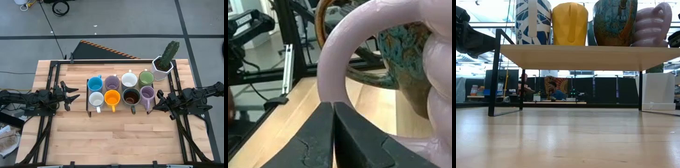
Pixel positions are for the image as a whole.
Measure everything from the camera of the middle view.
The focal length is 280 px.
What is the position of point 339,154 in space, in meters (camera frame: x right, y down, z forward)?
(-0.001, 0.024, 0.095)

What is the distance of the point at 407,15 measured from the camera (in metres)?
0.112

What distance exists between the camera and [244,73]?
0.910 meters

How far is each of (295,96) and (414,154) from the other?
64.3cm

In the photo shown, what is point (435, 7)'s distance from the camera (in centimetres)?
10.1

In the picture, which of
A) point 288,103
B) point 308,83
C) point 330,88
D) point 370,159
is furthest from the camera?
point 308,83

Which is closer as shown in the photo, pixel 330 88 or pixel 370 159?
pixel 370 159

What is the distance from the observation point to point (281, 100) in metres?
0.681

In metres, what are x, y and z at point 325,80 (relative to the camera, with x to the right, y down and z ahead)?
(-0.007, -0.002, 0.119)

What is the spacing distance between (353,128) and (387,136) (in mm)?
10

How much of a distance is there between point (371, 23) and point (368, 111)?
17.89 inches

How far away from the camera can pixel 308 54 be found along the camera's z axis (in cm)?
87.2

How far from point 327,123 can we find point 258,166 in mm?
403

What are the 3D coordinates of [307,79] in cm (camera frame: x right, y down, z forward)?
(-9.9, -1.6, 82.0)

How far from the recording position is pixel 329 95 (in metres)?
0.119

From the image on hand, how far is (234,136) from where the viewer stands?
53.4 cm

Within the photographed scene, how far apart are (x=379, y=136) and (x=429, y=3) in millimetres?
55

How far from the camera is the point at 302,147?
0.069m

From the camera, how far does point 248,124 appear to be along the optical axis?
64.0 cm

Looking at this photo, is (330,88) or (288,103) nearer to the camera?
(330,88)

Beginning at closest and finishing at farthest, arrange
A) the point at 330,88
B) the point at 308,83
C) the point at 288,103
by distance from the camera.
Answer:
the point at 330,88, the point at 288,103, the point at 308,83

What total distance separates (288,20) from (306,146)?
2.414 feet
